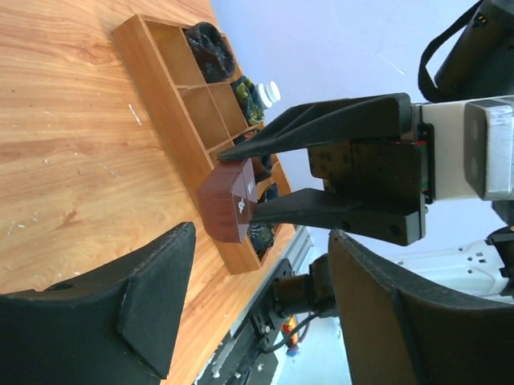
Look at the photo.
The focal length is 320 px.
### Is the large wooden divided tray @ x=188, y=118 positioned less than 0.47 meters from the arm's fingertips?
yes

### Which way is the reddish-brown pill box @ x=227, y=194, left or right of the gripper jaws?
left

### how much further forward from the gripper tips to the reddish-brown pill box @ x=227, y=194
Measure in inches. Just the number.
1

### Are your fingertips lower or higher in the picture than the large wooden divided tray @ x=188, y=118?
lower

